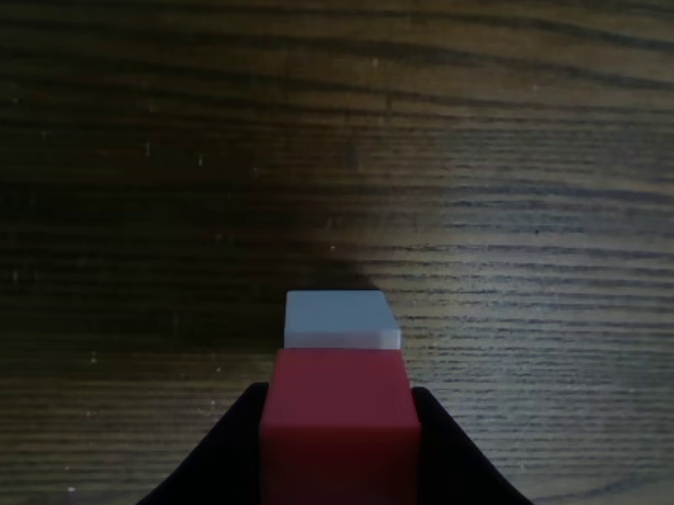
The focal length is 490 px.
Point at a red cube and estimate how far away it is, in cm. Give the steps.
Location: (340, 425)
Edges: (260, 427), (419, 427)
Apparent size = 419 − 260 = 159 px
True size ≈ 2.5 cm
Distance from the camera = focal length × true size ÷ apparent size = 490 × 2.5 ÷ 159 = 7.7 cm
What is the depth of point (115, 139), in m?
0.120
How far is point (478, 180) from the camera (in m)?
0.129
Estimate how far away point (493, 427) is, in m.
0.145
